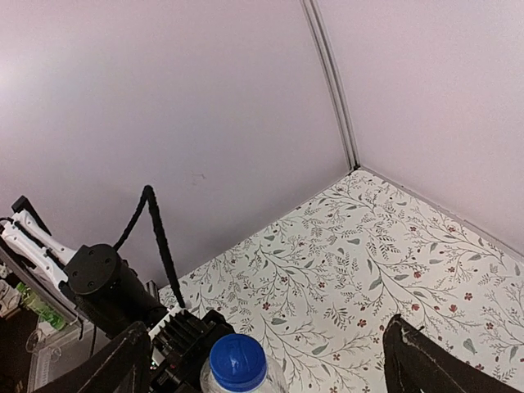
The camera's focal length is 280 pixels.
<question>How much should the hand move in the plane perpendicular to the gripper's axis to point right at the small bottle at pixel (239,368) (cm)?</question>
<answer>Shift it 1.3 cm left and 4.4 cm down.</answer>
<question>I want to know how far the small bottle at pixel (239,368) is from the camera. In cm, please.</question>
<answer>I'd estimate 12.3 cm.</answer>
